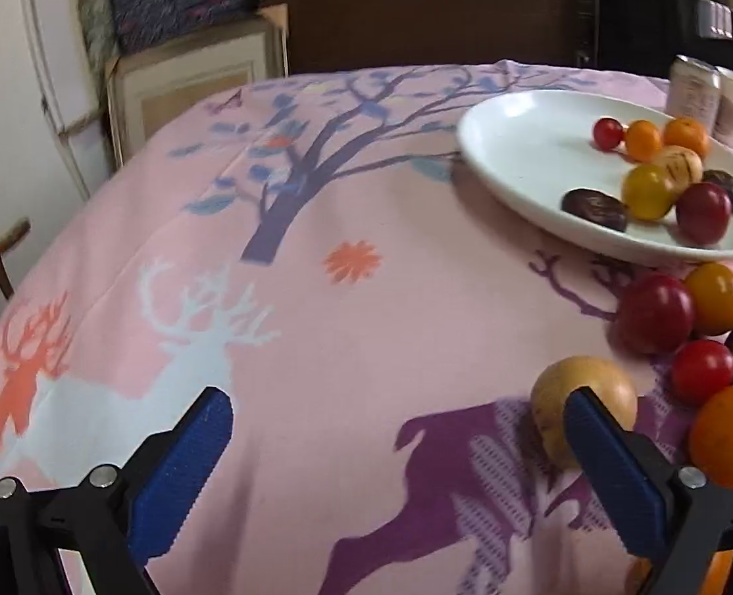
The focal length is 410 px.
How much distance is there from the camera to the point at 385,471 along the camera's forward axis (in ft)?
0.468

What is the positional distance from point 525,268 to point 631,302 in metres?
0.067

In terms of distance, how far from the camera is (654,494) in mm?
59

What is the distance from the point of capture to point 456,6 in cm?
85.8

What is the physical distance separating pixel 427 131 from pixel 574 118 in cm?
14.4

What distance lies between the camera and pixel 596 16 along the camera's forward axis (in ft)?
2.443

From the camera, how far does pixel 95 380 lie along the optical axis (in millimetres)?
172

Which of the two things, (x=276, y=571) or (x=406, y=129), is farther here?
(x=406, y=129)

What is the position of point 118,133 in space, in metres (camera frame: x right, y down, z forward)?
(-0.839, -0.532, 1.086)

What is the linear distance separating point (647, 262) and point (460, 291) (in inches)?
4.04

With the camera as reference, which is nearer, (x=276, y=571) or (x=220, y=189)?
(x=276, y=571)

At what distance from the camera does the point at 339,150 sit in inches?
12.93

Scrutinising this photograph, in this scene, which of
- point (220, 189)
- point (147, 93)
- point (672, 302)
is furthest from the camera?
point (147, 93)

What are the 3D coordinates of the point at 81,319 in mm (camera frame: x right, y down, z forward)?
(-176, 16, 204)

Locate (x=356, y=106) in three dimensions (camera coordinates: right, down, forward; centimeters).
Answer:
(-1.3, -20.6, 40.3)

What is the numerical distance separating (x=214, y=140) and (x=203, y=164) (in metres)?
0.062

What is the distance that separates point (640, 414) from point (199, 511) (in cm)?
18.5

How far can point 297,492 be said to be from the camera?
0.458 ft

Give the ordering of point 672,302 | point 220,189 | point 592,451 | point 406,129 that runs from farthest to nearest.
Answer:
point 406,129, point 220,189, point 672,302, point 592,451

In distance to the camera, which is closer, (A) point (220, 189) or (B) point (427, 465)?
(B) point (427, 465)

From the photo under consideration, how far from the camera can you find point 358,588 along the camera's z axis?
11.1 centimetres

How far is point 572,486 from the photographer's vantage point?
0.125m

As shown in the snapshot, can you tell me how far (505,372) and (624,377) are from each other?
0.184 feet
